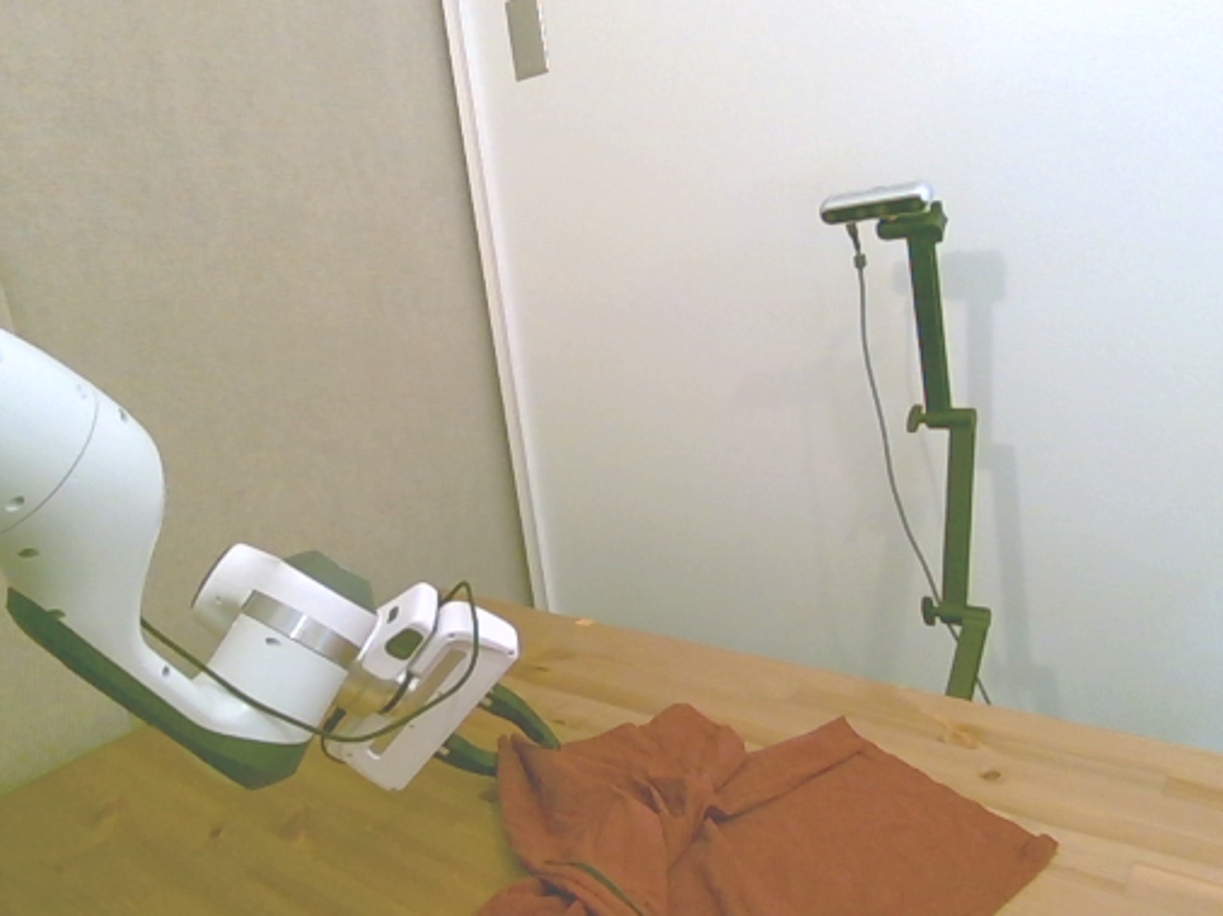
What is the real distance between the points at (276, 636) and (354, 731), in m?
0.197
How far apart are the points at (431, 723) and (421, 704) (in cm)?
2.3
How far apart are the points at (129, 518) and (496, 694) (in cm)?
39.3
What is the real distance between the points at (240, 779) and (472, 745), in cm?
26.1
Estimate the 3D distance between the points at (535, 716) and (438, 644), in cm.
13.4
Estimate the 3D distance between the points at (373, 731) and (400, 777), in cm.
5.7
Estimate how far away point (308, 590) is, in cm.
70.8
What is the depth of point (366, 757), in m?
0.870
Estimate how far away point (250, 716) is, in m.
0.678
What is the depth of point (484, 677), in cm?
84.1
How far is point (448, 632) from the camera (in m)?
0.811
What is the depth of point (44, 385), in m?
0.516
